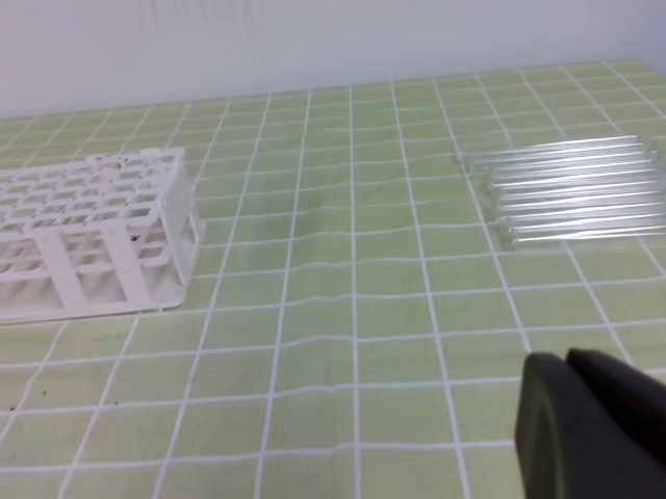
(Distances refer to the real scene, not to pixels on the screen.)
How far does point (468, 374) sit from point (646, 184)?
24.5 centimetres

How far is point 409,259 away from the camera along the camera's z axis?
426 mm

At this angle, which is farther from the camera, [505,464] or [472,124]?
[472,124]

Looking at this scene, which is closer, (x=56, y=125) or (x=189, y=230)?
(x=189, y=230)

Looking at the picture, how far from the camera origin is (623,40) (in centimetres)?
70.8

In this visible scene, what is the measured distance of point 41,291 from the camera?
1.355ft

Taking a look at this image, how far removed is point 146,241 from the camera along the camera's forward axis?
1.298 ft

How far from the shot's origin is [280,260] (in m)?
0.443

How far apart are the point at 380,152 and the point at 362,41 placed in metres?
0.209

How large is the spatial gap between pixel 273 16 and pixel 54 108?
0.961 ft

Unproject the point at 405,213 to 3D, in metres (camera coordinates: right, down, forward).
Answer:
(0.063, -0.040, 0.478)

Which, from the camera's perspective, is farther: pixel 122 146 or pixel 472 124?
pixel 122 146

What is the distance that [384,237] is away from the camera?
0.453 metres

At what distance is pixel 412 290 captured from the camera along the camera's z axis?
0.398m

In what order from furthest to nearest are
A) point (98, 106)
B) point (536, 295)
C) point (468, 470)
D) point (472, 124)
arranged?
point (98, 106), point (472, 124), point (536, 295), point (468, 470)

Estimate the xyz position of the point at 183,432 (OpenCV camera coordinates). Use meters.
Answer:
(-0.070, 0.085, 0.322)

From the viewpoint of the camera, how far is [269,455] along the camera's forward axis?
0.304 meters

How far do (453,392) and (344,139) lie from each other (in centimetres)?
34.2

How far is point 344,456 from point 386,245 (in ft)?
0.597

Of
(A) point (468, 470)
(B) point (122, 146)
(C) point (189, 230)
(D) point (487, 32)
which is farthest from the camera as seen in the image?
(D) point (487, 32)

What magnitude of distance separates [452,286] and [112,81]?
539 mm

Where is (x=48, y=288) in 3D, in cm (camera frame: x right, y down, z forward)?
(-17.7, 1.4, 41.3)

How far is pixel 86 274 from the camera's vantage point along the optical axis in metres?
0.401
